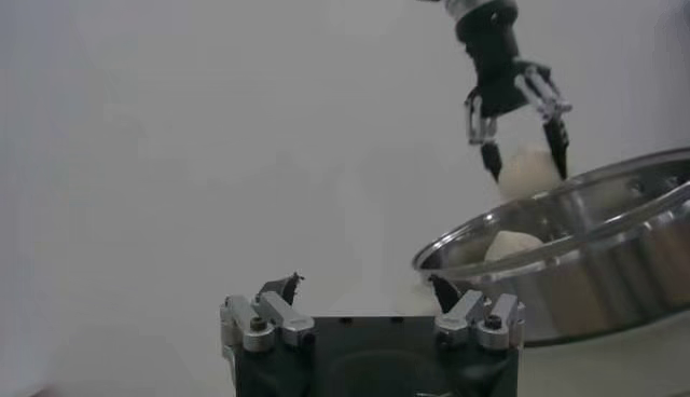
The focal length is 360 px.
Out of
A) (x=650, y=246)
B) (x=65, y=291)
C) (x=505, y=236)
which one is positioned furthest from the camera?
(x=65, y=291)

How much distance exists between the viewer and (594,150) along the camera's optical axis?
2.452 ft

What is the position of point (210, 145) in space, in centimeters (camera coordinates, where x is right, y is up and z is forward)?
(-24.2, 9.8, 63.0)

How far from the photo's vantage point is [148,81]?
0.621 metres

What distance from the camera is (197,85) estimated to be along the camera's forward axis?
0.633 metres

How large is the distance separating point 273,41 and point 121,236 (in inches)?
17.31

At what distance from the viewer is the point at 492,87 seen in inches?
14.79

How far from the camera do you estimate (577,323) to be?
10.21 inches

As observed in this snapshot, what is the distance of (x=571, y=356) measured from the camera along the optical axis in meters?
0.264

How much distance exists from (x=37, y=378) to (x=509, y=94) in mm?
802

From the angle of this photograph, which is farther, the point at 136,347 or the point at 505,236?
the point at 136,347

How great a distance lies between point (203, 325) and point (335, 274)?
0.246m

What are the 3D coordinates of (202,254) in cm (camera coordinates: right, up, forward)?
(-25.3, -9.4, 61.8)

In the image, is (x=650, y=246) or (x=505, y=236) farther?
(x=505, y=236)

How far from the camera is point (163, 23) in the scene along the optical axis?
63.2 cm

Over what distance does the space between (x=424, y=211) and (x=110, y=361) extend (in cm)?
60.7

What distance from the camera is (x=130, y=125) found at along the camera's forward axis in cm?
61.2

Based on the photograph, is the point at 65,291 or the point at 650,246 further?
the point at 65,291

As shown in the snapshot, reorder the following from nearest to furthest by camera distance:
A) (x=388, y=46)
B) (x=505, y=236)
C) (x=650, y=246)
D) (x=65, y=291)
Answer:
(x=650, y=246), (x=505, y=236), (x=65, y=291), (x=388, y=46)

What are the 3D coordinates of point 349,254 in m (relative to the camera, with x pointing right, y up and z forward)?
(0.006, -0.100, 0.657)

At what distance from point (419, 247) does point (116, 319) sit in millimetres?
546

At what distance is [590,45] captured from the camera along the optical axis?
77.5 cm

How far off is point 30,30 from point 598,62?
1108 mm
